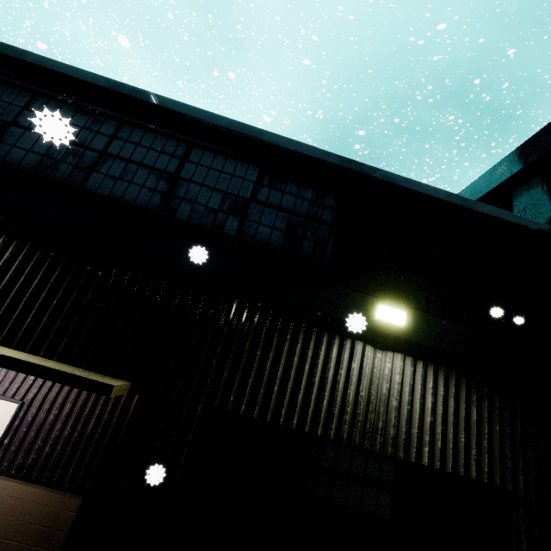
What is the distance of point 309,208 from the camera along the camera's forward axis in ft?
15.1

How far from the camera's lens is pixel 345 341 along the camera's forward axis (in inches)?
151

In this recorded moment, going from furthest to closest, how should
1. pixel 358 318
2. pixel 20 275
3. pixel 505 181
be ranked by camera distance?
pixel 505 181
pixel 20 275
pixel 358 318

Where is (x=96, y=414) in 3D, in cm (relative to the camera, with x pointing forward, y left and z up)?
(482, 313, -243)

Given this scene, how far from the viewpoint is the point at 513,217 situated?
190 inches

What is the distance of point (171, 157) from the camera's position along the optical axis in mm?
4531

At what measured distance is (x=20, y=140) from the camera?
13.9ft

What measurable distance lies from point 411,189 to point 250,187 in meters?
2.76

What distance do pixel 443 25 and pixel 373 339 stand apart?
6600mm

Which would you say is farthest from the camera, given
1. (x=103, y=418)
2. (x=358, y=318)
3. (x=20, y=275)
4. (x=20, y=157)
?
(x=103, y=418)

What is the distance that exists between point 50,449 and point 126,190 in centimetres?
445

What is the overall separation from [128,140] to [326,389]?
4896 millimetres

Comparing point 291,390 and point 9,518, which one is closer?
point 291,390

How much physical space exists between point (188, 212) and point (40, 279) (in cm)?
209

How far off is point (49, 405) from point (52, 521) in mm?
1698

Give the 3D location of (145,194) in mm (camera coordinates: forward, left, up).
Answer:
(4254, 2014, 1256)

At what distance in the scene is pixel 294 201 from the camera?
461cm

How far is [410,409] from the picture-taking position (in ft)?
12.0

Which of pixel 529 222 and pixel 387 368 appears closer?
pixel 387 368

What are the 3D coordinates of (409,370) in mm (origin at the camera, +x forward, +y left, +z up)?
(3838, -1865, -1325)

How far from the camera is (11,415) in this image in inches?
184

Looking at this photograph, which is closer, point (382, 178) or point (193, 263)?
point (193, 263)

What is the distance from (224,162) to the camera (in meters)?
4.66
